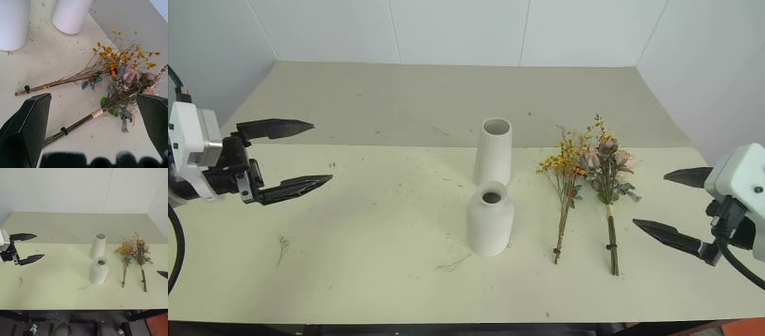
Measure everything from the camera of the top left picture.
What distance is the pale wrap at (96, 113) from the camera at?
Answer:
28.1 cm
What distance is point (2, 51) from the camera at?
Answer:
25.4 cm
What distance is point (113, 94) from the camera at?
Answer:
31.4 cm
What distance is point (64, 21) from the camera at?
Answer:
31.8 cm
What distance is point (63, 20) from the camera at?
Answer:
31.6 cm
